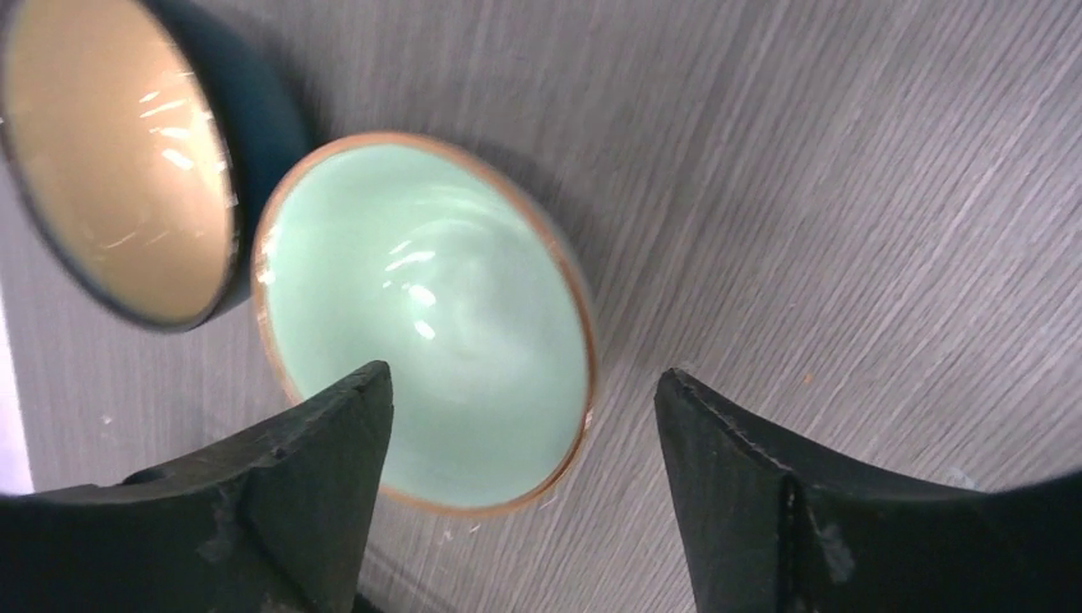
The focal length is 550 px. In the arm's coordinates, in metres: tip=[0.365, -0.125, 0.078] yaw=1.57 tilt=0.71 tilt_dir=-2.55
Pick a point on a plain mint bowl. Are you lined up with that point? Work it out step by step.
Plain mint bowl: at (415, 268)
Going straight down, the gripper lands at: (599, 316)
Error right in the image ≈ -0.060 m
Error up in the image ≈ 0.017 m
Image right, in the arm's axes = (cos(yaw), sin(yaw)) = (cos(1.57), sin(1.57)) = (0.001, 1.000)
Image up, in the arm's axes = (-sin(yaw), cos(yaw)) = (-1.000, 0.001)
Move = error right · image right + error up · image up = -0.060 · (0.001, 1.000) + 0.017 · (-1.000, 0.001) = (-0.017, -0.060) m
Goal = tip + move = (0.365, -0.125) + (-0.017, -0.060) = (0.348, -0.185) m
Distance to move = √((-0.017)² + (-0.060)²) = 0.062 m
Lined up (within 0.02 m)? 0.062 ≥ 0.02, so no
